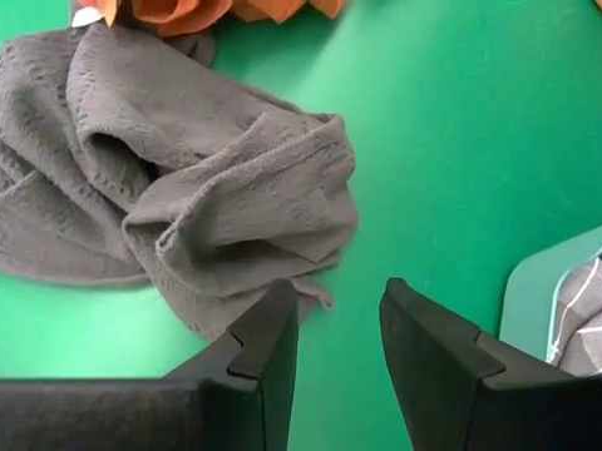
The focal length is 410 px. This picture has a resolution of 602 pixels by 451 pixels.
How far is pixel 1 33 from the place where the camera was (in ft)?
1.10

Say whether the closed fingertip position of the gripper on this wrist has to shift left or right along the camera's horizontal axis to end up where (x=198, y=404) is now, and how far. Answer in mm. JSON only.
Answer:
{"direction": "left", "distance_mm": 19}

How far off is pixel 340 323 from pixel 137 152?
19.7 cm

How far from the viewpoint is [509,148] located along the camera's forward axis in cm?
38.4

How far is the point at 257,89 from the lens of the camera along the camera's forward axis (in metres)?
0.34

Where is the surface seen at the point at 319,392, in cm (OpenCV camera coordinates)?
(1.4, 13.0, 31.3)

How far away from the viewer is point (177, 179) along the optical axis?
0.24 m

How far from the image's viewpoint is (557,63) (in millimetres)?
414

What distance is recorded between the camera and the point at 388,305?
0.10m

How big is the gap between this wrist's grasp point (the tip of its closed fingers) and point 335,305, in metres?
0.22

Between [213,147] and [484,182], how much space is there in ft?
0.82

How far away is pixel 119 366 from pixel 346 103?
0.924 feet

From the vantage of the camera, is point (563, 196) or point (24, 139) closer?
point (24, 139)

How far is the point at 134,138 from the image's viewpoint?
22.9 cm

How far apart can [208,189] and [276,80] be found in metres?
0.19

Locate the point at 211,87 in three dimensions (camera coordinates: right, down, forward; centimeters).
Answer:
(-7.1, -11.0, 32.3)

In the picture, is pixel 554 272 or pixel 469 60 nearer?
pixel 554 272

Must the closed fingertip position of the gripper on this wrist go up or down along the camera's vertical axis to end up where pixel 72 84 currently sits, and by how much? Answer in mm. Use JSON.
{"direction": "up", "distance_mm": 107}

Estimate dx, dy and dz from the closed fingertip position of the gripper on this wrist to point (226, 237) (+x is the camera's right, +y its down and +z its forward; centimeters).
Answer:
(-5.2, -1.3, 12.0)

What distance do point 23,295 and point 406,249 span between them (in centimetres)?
29.8

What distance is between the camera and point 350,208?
0.957ft

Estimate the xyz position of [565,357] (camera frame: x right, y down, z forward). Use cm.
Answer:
(19.0, 9.5, 28.8)

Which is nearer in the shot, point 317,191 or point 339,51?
point 317,191

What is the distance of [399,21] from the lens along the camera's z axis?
0.39 metres
